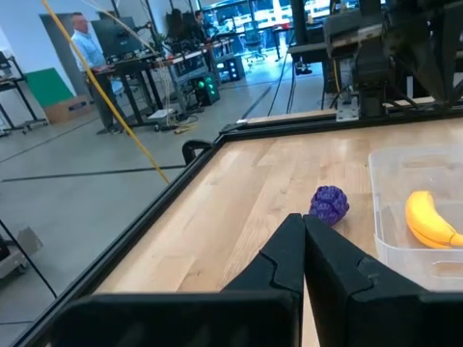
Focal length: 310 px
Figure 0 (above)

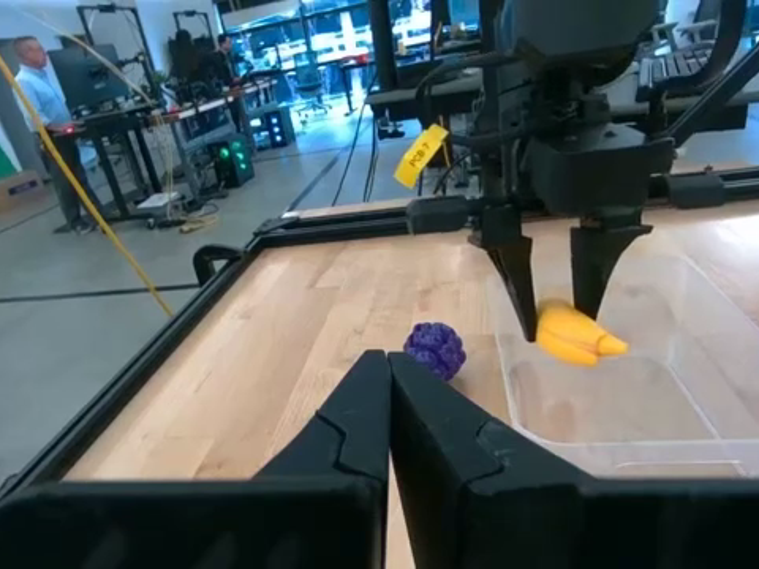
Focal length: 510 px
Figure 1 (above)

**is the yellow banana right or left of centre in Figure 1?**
right

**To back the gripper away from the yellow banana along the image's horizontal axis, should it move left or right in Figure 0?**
left

